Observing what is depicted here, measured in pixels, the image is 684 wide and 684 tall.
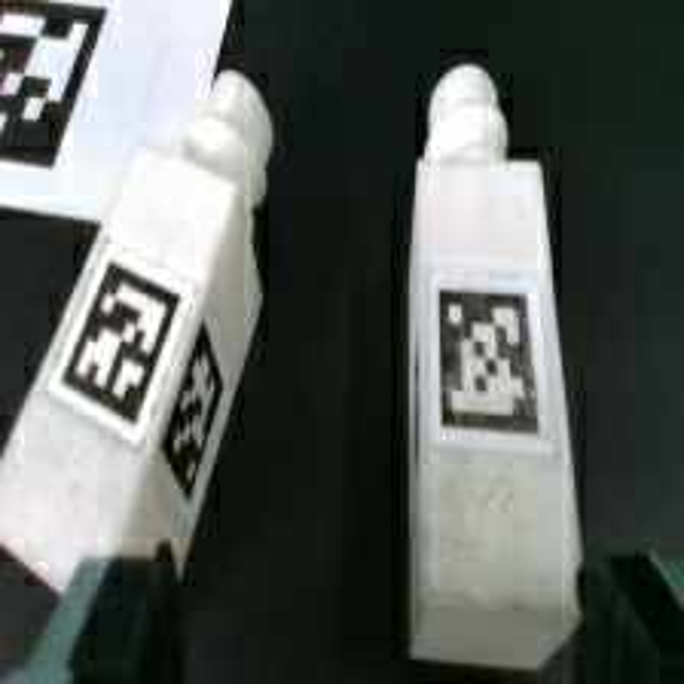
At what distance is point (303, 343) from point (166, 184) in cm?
4.3

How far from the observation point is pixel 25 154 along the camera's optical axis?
0.16 meters

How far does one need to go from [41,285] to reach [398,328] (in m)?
0.11

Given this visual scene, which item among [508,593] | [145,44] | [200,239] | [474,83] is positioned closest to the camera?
[508,593]

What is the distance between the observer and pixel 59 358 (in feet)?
0.35

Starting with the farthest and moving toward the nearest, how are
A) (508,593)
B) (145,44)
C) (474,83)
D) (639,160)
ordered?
(145,44)
(639,160)
(474,83)
(508,593)

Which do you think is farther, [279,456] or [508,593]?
[279,456]

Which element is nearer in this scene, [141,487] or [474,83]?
[141,487]

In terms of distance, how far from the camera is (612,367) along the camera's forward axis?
0.13 m

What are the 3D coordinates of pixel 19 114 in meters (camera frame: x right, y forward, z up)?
(-0.115, 0.170, 0.044)

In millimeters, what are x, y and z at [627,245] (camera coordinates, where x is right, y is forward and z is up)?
(84, 145, 15)

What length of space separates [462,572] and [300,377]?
2.39 inches

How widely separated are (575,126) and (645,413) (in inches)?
2.33

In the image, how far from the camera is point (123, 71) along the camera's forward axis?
174 mm

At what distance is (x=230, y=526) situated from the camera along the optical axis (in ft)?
0.40

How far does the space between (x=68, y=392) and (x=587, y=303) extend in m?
0.13

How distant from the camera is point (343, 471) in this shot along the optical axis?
126mm

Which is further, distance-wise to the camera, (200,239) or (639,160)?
(639,160)

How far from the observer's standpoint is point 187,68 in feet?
0.57

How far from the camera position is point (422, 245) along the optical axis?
111mm

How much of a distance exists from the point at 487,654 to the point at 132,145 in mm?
140

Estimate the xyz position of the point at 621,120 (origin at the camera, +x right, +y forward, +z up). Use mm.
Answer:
(91, 160, 40)

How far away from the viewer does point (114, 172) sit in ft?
0.52
